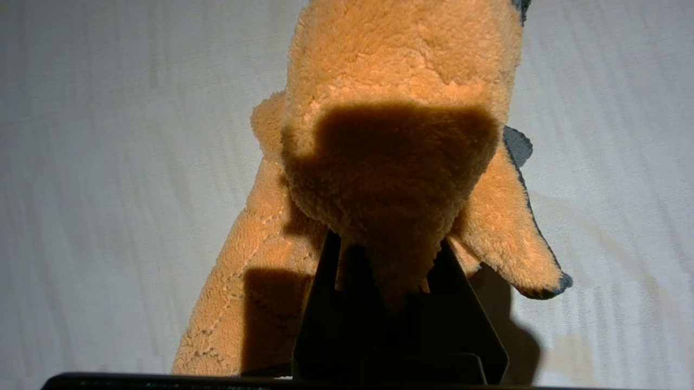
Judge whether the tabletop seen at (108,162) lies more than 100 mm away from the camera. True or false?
True

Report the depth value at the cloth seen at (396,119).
Approximately 84 mm.

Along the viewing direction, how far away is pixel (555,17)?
174 mm or so.

